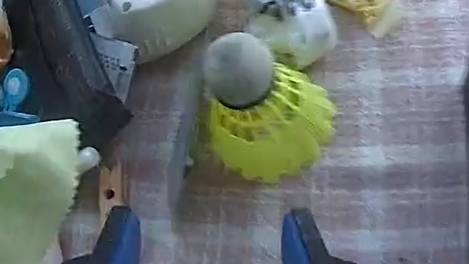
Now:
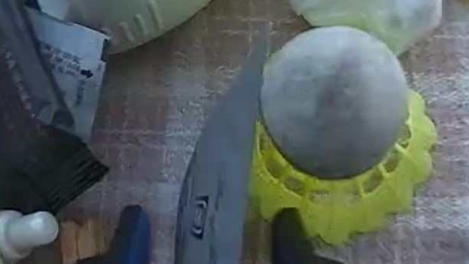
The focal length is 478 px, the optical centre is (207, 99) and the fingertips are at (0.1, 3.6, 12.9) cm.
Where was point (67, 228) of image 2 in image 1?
[103, 171]
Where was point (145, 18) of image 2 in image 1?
[158, 39]
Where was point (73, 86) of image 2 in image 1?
[115, 76]
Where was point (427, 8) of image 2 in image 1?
[324, 33]
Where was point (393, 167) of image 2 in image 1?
[291, 118]
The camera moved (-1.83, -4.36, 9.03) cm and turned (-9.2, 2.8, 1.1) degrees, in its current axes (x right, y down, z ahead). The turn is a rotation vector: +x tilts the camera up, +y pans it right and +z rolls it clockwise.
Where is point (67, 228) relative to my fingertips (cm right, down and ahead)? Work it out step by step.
Same point in image 1: (103, 171)
Lens distortion: noticeable, but triangulation still works here
Without the rotation = (103, 171) rotated by (9.2, -2.8, -1.1) degrees = (80, 96)
Disparity in y = 96 − 228 = -132 px
Pixels from centre = 96 − 99 = -3 px
Depth = (focal length × move down − pixels from centre × move ahead) / disparity = (478 × (-4.36) − (-3) × 9.03) / (-132) = (-2084.08 − (-27.09)) / (-132) = -2056.99 / (-132) = 15.6 cm
Right of the camera ≈ -4.8 cm
Down from the camera ≈ 4.4 cm
Offset = (right, down, depth) − fingertips = (-4.8, 4.4, 15.6) − (0.1, 3.6, 12.9) = (-4.9, 0.8, 2.7) cm
Between the fingers? no
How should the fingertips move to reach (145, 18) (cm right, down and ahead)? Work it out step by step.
Same point in image 1: (158, 39)
Lens distortion: small
Without the rotation = (158, 39) rotated by (9.2, -2.8, -1.1) degrees = (130, -41)
Disparity in y = -41 − 18 = -59 px
Pixels from centre = -41 − 99 = -140 px
Depth = (focal length × move down − pixels from centre × move ahead) / disparity = (478 × (-4.36) − (-140) × 9.03) / (-59) = (-2084.08 − (-1264.2)) / (-59) = -819.88 / (-59) = 13.9 cm
Right of the camera = (x − centre x) × depth / focal length = (145 − 207) × 13.9 / 478 = -1.8 cm
Down from the camera = (y − centre y) × depth / focal length = (18 − 99) × 13.9 / 478 = -2.4 cm
Offset = (right, down, depth) − fingertips = (-1.8, -2.4, 13.9) − (0.1, 3.6, 12.9) = (-1.9, -6.0, 1.0) cm
Between the fingers? no
